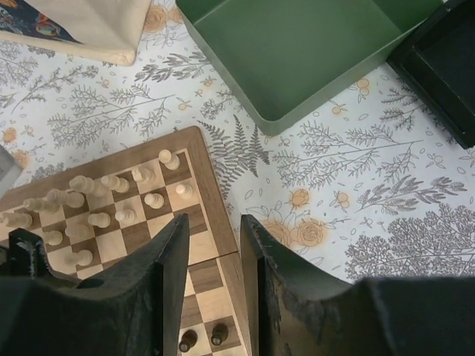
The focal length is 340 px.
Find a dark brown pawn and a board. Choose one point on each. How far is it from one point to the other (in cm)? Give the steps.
Dark brown pawn: at (219, 335), depth ~ 32.5 cm
Board: at (214, 246), depth ~ 34.7 cm
Gap in the image plane ~ 8.3 cm
Depth gap = 34.7 - 32.5 = 2.2 cm
Straight-line distance = sqrt(gap in the image plane**2 + depth gap**2) = sqrt(8.3**2 + 2.2**2) = 8.6 cm
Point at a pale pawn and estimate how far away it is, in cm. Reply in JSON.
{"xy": [170, 160], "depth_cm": 33.7}
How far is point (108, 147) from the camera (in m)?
0.409
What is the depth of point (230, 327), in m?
0.333
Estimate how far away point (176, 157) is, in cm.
35.7
